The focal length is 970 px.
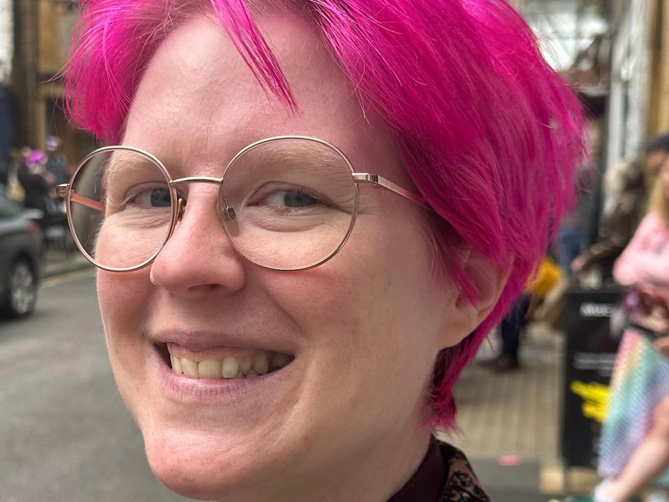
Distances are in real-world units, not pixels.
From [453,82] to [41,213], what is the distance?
50.4ft

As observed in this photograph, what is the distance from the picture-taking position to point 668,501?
4371 mm

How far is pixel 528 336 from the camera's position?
9637mm

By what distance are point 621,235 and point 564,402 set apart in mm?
1889

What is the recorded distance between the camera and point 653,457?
14.2ft

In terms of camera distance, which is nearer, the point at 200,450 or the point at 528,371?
the point at 200,450

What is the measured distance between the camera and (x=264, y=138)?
3.49 feet

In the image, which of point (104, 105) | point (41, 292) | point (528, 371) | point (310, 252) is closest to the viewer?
point (310, 252)

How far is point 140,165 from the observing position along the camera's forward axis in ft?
3.75

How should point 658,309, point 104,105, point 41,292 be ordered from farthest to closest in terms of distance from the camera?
point 41,292 → point 658,309 → point 104,105

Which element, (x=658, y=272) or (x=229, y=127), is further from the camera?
(x=658, y=272)

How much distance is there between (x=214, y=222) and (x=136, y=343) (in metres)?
0.21

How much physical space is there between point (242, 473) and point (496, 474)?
436 cm

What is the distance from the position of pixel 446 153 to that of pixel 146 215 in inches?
14.3

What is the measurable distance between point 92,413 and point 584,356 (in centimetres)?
333

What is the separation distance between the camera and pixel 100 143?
4.83 ft

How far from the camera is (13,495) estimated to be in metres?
4.80

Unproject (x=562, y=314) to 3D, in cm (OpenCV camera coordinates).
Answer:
(140, 40, 630)

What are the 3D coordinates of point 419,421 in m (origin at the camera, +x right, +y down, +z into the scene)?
(0.11, 0.22, 1.25)

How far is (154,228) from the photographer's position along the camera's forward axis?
1.15 m

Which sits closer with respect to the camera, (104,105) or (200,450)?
(200,450)

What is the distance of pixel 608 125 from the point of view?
54.2 feet

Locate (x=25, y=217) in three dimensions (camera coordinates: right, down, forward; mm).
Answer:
(-3600, -396, 10988)
